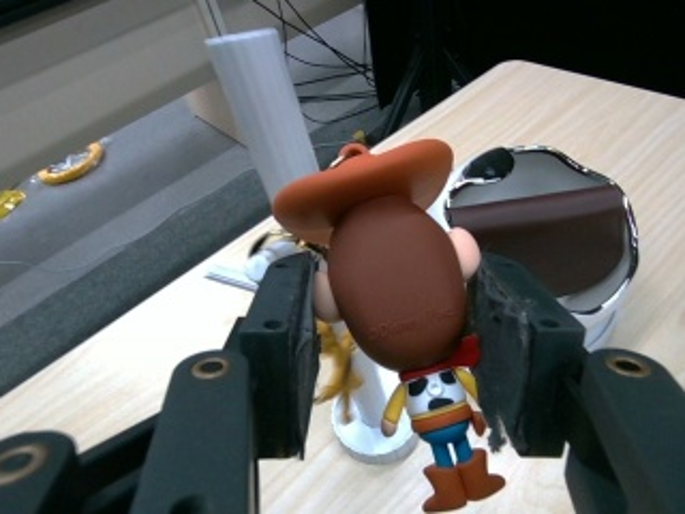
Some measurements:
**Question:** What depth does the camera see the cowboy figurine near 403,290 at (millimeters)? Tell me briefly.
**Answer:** 73 millimetres from the camera.

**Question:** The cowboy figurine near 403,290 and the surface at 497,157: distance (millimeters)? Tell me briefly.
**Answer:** They're about 243 millimetres apart.

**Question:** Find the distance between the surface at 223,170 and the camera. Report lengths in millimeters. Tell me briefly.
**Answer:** It's 1739 millimetres away.

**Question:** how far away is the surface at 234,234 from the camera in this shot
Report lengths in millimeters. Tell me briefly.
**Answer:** 1467 millimetres, roughly.

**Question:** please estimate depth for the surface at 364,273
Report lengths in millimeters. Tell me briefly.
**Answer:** Its depth is about 74 millimetres.

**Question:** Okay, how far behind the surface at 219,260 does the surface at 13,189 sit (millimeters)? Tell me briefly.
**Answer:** About 1434 millimetres further away.

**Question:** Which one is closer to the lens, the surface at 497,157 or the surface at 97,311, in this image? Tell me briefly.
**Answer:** Looks like the surface at 497,157.

